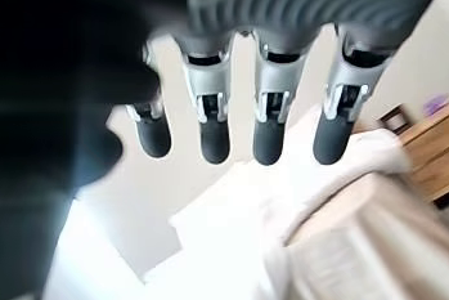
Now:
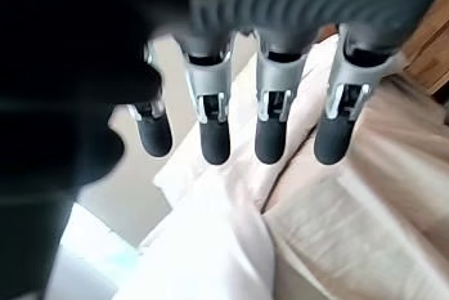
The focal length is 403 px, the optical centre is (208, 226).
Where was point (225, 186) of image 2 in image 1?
[259, 223]
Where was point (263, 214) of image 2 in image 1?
[285, 247]
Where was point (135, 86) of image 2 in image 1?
on the gripper
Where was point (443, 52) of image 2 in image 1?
[445, 168]
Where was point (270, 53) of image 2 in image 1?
on the gripper
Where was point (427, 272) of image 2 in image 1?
out of view
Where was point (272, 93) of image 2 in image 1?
on the gripper
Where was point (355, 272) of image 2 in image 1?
out of view
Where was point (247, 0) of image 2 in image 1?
on the gripper
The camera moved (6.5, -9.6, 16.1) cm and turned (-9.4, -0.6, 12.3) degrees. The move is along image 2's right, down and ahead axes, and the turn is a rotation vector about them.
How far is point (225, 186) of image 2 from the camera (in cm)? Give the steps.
Match in image 1: (259, 223)
Lens distortion: small
With the camera's turn undone = (259, 223) rotated by (9.4, 0.6, -12.3) degrees = (255, 145)
Disparity in y = 145 − 186 = -41 px
Pixels from centre = 145 − 226 = -81 px
Depth = (focal length × move down − pixels from centre × move ahead) ÷ disparity = (403 × (-9.6) − (-81) × 16.1) ÷ (-41) = (-3868.8 − (-1304.1)) ÷ (-41) = -2564.7 ÷ (-41) = 62.6 cm
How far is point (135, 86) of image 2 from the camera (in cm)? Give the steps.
Match in image 1: it moves with the camera, so can't triangulate
Depth ≈ 6.7 cm
